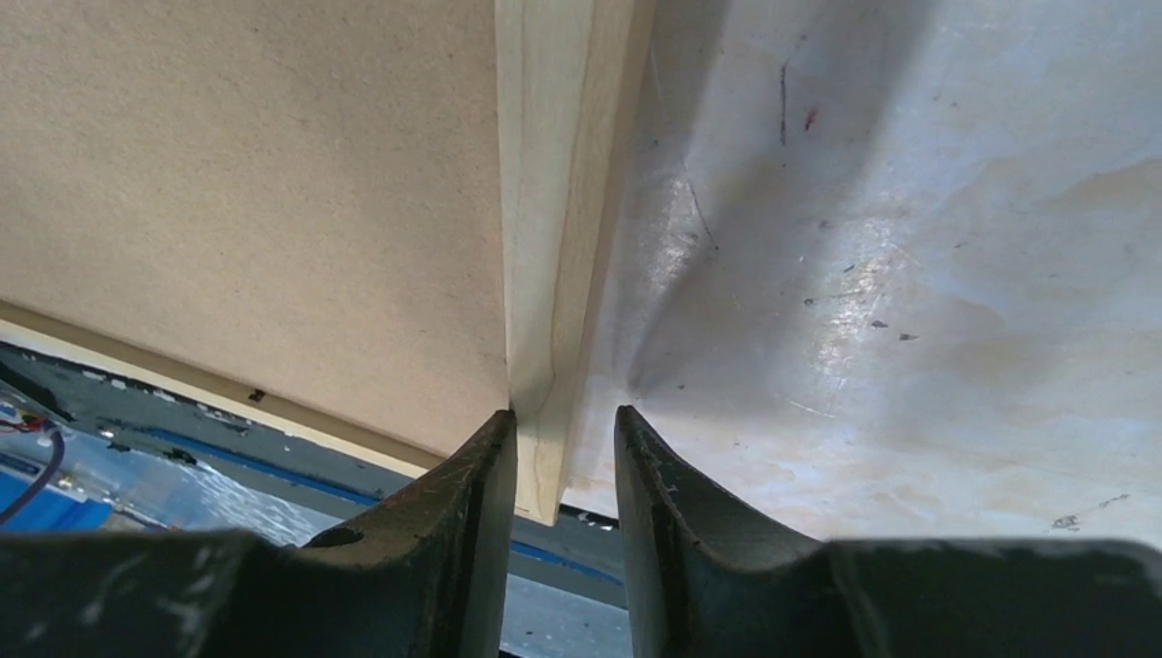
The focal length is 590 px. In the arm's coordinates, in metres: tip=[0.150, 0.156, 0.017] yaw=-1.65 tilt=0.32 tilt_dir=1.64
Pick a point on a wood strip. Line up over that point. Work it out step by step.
Wood strip: at (570, 44)
Where the gripper would land: (565, 414)
Offset right in the picture: about 0.002 m
Offset up in the picture: about 0.094 m
Picture right, in the arm's axes = (cos(yaw), sin(yaw)) = (cos(-1.65), sin(-1.65)) = (-0.079, -0.997)
Picture up, in the arm's axes = (-sin(yaw), cos(yaw)) = (0.997, -0.079)
Move = offset right * picture right + offset up * picture up = 0.002 * (-0.079, -0.997) + 0.094 * (0.997, -0.079) = (0.094, -0.009) m
Target = tip + move = (0.150, 0.156) + (0.094, -0.009) = (0.244, 0.147) m
Length of the move = sqrt(0.094^2 + (-0.009)^2) = 0.094 m
Lined up to begin with (within 0.02 m)? 0.094 >= 0.02, so no
